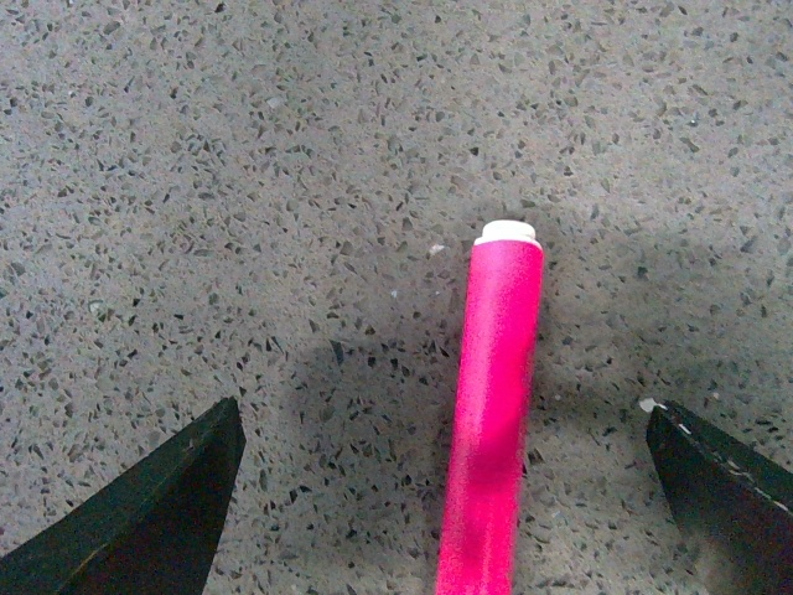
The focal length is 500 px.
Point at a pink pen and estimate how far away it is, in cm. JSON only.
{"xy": [504, 275], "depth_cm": 10.0}
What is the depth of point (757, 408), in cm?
10.4
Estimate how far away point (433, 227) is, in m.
0.116
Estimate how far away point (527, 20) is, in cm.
12.3
